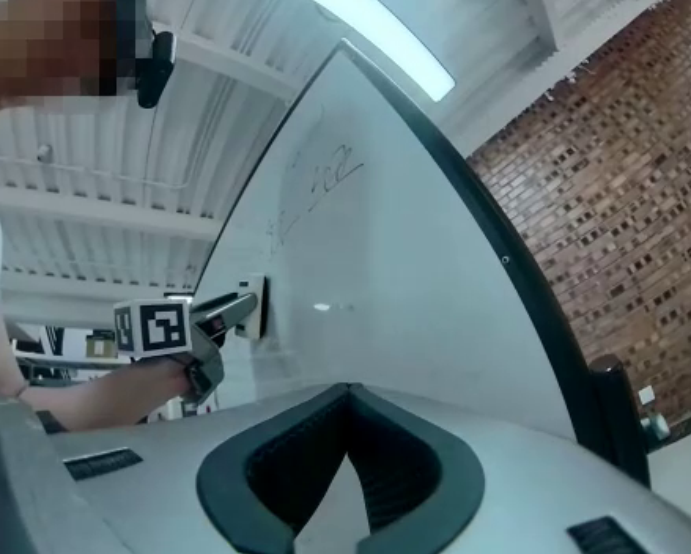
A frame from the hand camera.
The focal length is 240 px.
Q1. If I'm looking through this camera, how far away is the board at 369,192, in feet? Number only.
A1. 0.8

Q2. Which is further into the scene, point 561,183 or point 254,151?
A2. point 254,151

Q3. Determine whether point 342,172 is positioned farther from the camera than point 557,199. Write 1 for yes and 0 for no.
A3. 0

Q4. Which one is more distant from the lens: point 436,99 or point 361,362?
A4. point 436,99

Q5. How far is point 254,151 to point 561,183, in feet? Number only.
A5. 7.6

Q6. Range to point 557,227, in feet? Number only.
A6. 4.1

